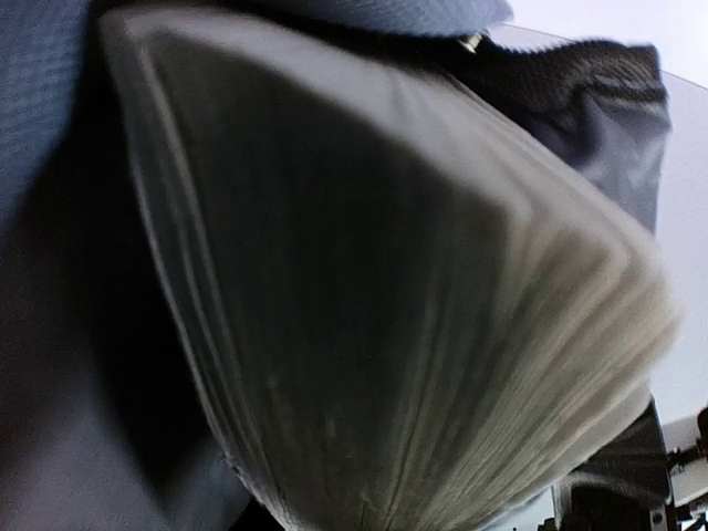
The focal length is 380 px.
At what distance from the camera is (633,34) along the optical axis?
380mm

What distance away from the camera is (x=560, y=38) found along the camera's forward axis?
484mm

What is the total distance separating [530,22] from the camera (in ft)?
1.54

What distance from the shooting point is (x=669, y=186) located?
462mm

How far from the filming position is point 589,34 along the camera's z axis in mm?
424
